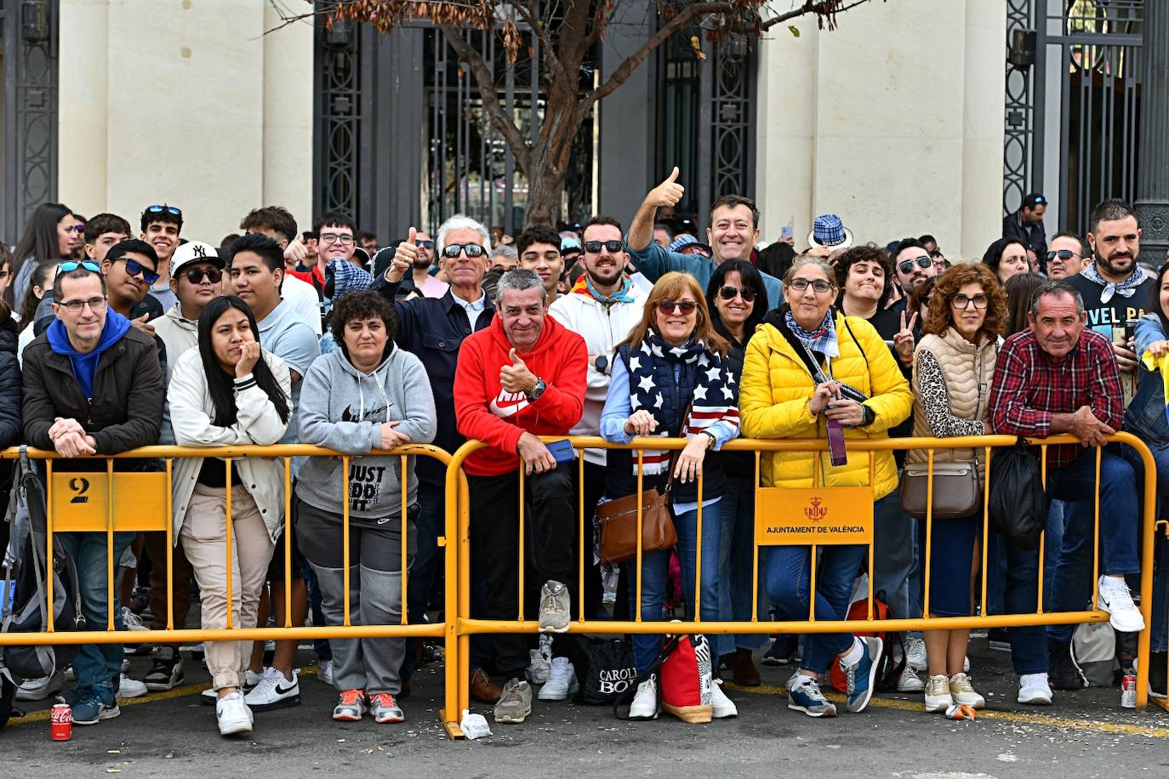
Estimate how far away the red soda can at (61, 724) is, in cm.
668.8
